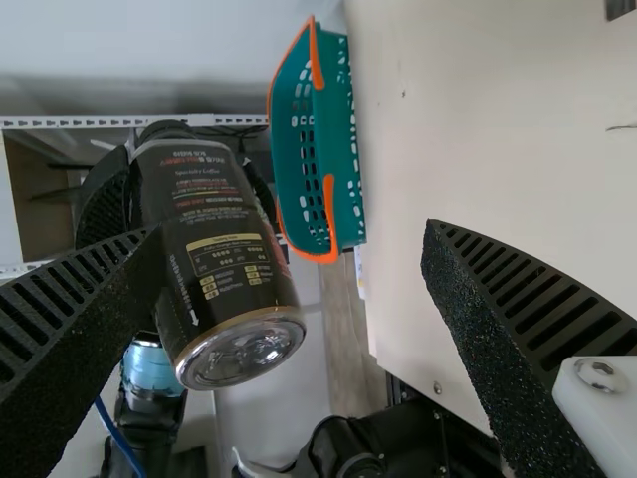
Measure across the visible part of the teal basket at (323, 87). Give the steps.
True size: about 38.3 cm
Edges: (303, 26), (325, 262)
Size in pixels = sqrt((325 - 303)^2 + (262 - 26)^2) = 237 px
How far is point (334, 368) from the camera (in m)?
3.027
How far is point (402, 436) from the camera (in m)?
0.478
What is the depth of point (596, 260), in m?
0.279
